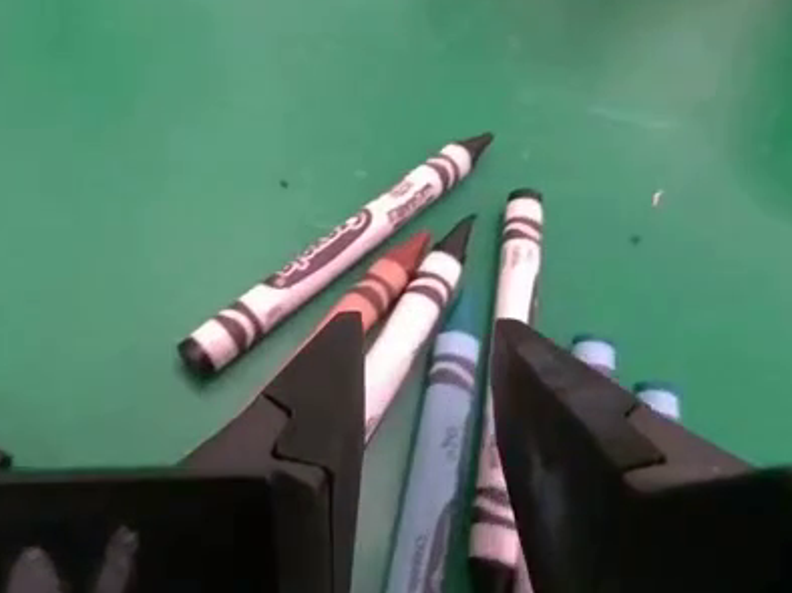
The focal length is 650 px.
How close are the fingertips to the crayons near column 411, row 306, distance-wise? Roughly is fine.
1 inch

